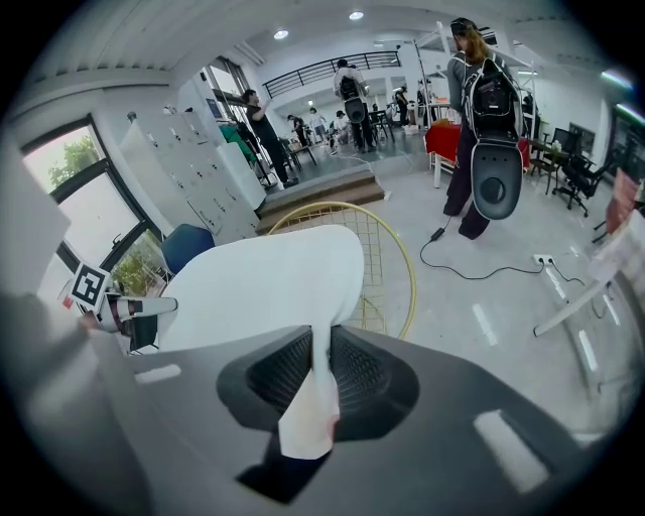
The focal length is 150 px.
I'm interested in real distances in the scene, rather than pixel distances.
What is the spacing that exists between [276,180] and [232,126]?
1325 mm

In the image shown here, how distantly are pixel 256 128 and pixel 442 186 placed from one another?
2551 mm

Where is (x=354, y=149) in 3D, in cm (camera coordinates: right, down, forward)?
(68.2, -225.8, 286.5)

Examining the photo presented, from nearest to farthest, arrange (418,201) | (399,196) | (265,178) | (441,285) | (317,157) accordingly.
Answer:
(441,285) < (418,201) < (399,196) < (265,178) < (317,157)

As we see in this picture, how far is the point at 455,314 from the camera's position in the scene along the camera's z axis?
26.66 inches

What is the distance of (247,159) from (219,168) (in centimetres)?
100.5

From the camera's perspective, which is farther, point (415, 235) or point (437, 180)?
point (437, 180)

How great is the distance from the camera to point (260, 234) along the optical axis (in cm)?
203.4

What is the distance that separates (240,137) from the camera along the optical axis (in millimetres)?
2024

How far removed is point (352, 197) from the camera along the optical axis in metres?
1.780

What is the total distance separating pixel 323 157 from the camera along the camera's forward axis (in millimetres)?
3097

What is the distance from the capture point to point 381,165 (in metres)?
1.945

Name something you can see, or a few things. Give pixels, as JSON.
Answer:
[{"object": "cushion", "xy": [267, 282]}]

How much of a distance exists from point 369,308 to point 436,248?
71.6cm

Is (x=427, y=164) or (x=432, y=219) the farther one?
(x=427, y=164)

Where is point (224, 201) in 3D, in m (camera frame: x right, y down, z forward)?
(-1.117, -0.609, 1.506)

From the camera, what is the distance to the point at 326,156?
3068mm

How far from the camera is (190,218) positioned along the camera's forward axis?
1121 millimetres
